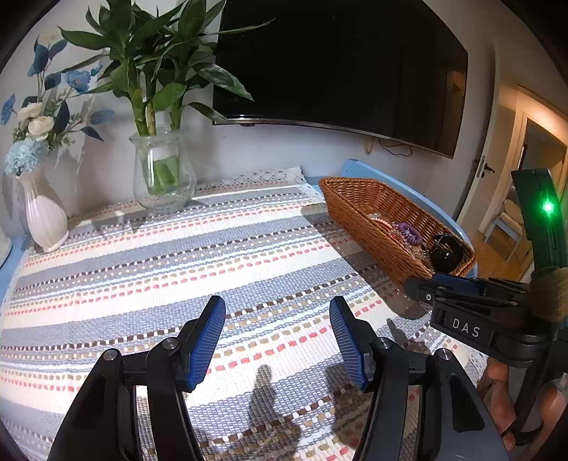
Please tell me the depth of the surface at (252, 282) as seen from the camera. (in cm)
approx. 26.9 cm
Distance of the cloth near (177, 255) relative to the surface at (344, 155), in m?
approx. 0.528 m
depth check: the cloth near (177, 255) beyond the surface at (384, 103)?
nope
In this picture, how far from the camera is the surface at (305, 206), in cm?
approx. 44.0 cm
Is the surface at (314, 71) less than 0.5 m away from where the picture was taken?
yep
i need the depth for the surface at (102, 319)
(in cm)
approx. 18.8 cm
